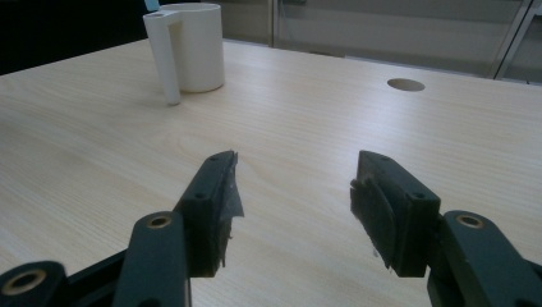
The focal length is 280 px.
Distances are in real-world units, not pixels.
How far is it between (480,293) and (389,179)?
36mm

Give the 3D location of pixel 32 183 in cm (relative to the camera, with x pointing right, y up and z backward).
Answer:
(-18.8, -2.4, -21.8)

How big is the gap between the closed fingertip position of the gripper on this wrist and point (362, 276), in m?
0.085

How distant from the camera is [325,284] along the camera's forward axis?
5.87 inches

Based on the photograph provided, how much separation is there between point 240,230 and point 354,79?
305 mm

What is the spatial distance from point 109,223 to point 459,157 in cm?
28.4

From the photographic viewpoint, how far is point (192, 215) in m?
0.071

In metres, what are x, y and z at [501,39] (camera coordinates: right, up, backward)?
(1.019, 0.504, -1.217)

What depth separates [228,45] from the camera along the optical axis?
1.849 feet

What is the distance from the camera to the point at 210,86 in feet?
1.180

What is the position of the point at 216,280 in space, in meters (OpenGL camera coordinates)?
(-0.029, -0.070, -0.151)

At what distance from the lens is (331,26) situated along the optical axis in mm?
1501

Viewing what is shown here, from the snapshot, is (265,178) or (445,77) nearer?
(265,178)

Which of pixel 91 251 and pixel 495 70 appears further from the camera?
pixel 495 70

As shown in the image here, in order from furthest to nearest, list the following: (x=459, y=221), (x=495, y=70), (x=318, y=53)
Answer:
(x=318, y=53) > (x=495, y=70) > (x=459, y=221)

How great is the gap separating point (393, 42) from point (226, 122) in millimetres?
1418

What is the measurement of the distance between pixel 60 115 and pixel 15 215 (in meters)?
0.160

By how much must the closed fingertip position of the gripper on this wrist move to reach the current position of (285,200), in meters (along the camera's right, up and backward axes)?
(0.002, -0.027, -0.089)

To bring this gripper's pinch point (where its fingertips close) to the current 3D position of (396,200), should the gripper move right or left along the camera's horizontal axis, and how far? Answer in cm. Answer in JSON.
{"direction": "right", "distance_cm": 2.6}

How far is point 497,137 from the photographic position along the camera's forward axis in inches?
10.68

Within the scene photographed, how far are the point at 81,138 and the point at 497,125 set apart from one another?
42.7 centimetres

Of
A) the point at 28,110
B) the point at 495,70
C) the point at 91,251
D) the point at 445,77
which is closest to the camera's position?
the point at 91,251

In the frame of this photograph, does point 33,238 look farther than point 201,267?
Yes

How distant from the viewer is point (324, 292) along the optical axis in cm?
14.6

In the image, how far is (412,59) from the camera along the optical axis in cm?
142.7

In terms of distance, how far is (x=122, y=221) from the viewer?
18.6 centimetres

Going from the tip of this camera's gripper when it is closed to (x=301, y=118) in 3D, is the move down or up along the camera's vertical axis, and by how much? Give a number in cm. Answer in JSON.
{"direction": "up", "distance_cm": 4.5}
